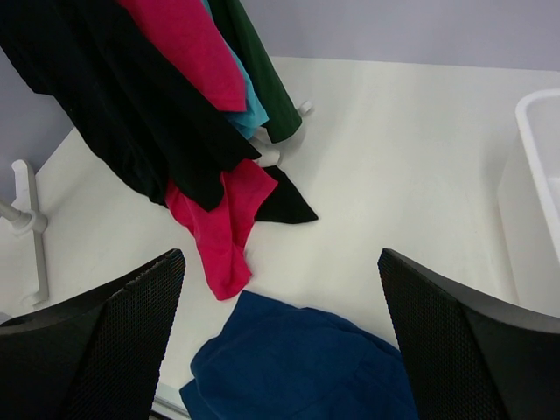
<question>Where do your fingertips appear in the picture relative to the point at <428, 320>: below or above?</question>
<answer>In the picture, the fingertips are above the point at <428, 320>.</answer>
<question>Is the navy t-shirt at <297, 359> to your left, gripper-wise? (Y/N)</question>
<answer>N</answer>
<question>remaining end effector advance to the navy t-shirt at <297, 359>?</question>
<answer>I'd say 4.8 cm.</answer>
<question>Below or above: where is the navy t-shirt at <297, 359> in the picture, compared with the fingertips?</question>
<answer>The navy t-shirt at <297, 359> appears below the fingertips in the picture.</answer>
